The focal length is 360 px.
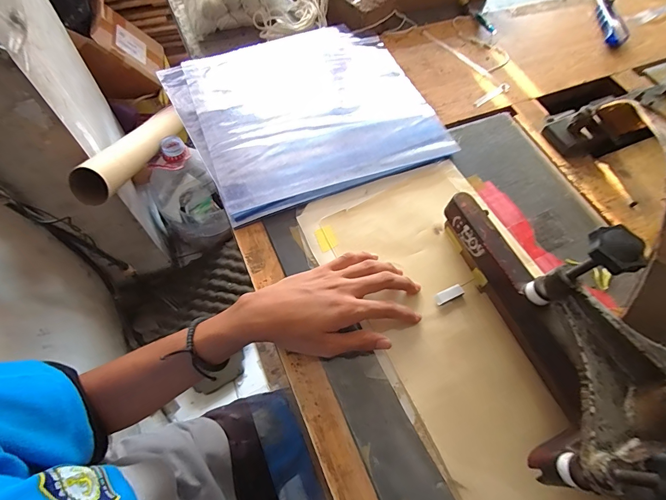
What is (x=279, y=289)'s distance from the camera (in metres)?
0.354

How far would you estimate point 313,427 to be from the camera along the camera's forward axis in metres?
0.329

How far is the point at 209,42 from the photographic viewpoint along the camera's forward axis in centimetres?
59.8

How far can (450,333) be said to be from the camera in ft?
1.227

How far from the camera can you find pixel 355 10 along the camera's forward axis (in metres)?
0.597

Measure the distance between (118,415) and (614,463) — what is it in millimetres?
434

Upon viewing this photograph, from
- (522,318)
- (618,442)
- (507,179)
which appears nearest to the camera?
(618,442)

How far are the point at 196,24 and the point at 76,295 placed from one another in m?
0.803

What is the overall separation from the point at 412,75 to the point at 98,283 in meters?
1.119

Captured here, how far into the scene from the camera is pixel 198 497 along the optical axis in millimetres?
461

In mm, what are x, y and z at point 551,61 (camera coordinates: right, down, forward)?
(377, -325, 619)

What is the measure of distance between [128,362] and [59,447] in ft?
0.279

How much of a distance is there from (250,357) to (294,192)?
0.896m

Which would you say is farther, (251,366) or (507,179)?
(251,366)

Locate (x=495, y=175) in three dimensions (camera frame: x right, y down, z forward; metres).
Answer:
(0.218, -0.100, 0.484)

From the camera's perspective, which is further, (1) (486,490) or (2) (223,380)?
(2) (223,380)

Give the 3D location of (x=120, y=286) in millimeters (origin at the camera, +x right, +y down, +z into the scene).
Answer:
(-721, 125, 1224)

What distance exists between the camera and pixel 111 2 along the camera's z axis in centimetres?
125.2

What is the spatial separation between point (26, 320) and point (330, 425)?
30.05 inches

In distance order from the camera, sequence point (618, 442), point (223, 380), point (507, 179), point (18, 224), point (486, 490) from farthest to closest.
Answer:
point (223, 380), point (18, 224), point (507, 179), point (486, 490), point (618, 442)

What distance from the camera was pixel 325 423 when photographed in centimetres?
33.1

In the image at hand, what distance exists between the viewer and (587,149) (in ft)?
1.707

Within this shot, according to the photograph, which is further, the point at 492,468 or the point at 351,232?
the point at 351,232
